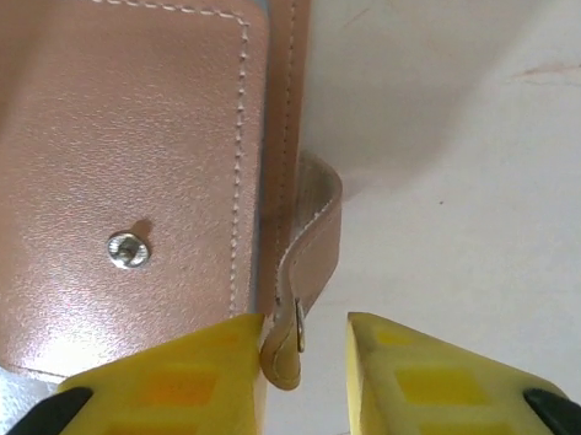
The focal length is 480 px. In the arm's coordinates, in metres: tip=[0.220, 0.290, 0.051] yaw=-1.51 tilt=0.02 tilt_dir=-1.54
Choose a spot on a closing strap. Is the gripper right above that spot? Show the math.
Closing strap: pixel (301, 264)
Going straight down, the gripper lands at: (307, 338)
Gap right in the picture ~ -0.002 m
Gap up in the picture ~ 0.006 m
Picture right, in the arm's axes = (cos(yaw), sin(yaw)) = (cos(-1.51), sin(-1.51)) = (0.061, -0.998)
Picture up, in the arm's axes = (-sin(yaw), cos(yaw)) = (0.998, 0.061)
Move = gap right * picture right + gap up * picture up = -0.002 * (0.061, -0.998) + 0.006 * (0.998, 0.061) = (0.006, 0.002) m
Goal = tip + move = (0.220, 0.290) + (0.006, 0.002) = (0.226, 0.292) m
Distance to move = sqrt(0.006**2 + 0.002**2) = 0.006 m
Lined up (within 0.02 m)? 0.006 < 0.02, so yes
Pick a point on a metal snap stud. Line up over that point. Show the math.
Metal snap stud: pixel (128, 251)
Going straight down, the gripper lands at: (307, 338)
Gap right in the picture ~ -0.042 m
Gap up in the picture ~ 0.005 m
Picture right, in the arm's axes = (cos(yaw), sin(yaw)) = (cos(-1.51), sin(-1.51)) = (0.061, -0.998)
Picture up, in the arm's axes = (-sin(yaw), cos(yaw)) = (0.998, 0.061)
Move = gap right * picture right + gap up * picture up = -0.042 * (0.061, -0.998) + 0.005 * (0.998, 0.061) = (0.002, 0.042) m
Goal = tip + move = (0.220, 0.290) + (0.002, 0.042) = (0.222, 0.332) m
Distance to move = sqrt(0.002**2 + 0.042**2) = 0.042 m
Lined up before the move (within 0.02 m)? 0.042 >= 0.02, so no
